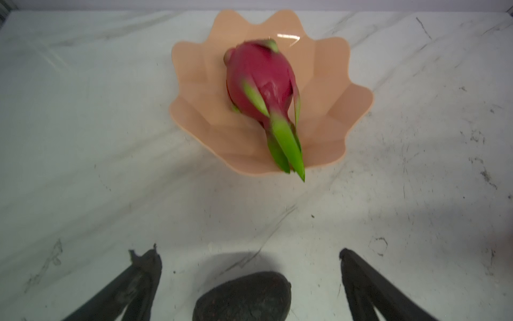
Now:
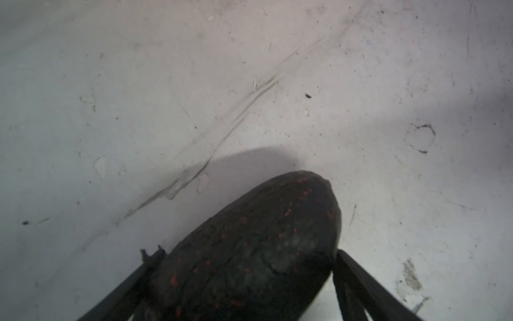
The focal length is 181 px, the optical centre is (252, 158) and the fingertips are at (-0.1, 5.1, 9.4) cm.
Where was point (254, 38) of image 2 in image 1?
[285, 184]
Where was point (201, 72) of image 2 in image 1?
[259, 200]
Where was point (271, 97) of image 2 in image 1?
[293, 216]
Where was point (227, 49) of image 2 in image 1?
[272, 189]
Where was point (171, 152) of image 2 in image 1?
[243, 241]
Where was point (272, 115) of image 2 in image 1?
[293, 226]
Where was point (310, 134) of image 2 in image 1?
[314, 238]
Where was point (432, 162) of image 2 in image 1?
[386, 261]
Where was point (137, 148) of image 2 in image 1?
[227, 238]
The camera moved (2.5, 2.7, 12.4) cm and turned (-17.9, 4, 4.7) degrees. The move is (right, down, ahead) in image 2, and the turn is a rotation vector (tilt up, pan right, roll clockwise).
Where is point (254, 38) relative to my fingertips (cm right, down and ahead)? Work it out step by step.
Same point in image 1: (285, 184)
Lens distortion: small, but non-square pixels can throw off triangulation
Estimated depth ≈ 11.9 cm
Right of the camera ≈ 0.2 cm
Down from the camera ≈ -7.4 cm
Offset = (right, down, depth) − fingertips = (0.2, -7.4, 11.9) − (-0.1, 5.1, 9.4) = (0.3, -12.5, 2.5) cm
Would closing now pinch that exact spot? no
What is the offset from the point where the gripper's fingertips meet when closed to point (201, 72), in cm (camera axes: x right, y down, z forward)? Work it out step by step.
Same point in image 1: (259, 200)
Lens distortion: small, but non-square pixels can throw off triangulation
Estimated depth ≈ 11.2 cm
Right of the camera ≈ -3.2 cm
Down from the camera ≈ -4.9 cm
Offset = (right, down, depth) − fingertips = (-3.2, -4.9, 11.2) − (-0.1, 5.1, 9.4) = (-3.1, -10.0, 1.8) cm
Would closing now pinch that exact spot? no
